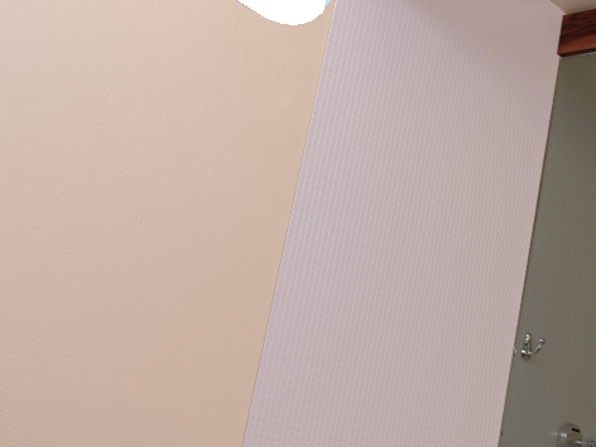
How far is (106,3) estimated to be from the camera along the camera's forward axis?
2341 mm

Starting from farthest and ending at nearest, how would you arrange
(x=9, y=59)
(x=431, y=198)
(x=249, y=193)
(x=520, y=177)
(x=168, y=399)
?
1. (x=520, y=177)
2. (x=431, y=198)
3. (x=249, y=193)
4. (x=168, y=399)
5. (x=9, y=59)

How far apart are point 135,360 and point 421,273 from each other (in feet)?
3.38

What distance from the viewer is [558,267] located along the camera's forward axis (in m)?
3.42

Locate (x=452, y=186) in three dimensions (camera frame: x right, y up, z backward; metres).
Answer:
(0.44, 0.10, -3.22)

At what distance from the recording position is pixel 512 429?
3.33 meters

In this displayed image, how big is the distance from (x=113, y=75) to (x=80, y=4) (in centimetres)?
16

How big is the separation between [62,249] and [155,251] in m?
0.24

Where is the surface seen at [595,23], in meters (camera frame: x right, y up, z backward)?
(0.94, 0.63, -3.65)

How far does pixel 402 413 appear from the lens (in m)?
3.00

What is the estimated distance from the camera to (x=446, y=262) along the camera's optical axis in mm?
3180

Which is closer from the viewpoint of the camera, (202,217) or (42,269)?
(42,269)

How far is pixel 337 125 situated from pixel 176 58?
0.55 meters

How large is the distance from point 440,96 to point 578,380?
91 centimetres

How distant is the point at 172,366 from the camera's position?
241 centimetres

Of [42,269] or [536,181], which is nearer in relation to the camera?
[42,269]

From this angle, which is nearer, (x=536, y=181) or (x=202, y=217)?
(x=202, y=217)

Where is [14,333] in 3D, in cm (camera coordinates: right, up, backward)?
(-54, -21, -211)

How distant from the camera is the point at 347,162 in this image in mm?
2880

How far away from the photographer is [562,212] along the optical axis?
3.48 meters

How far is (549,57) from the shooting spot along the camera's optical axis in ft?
12.0

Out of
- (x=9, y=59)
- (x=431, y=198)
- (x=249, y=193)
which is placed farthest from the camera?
(x=431, y=198)

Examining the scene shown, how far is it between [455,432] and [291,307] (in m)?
0.78
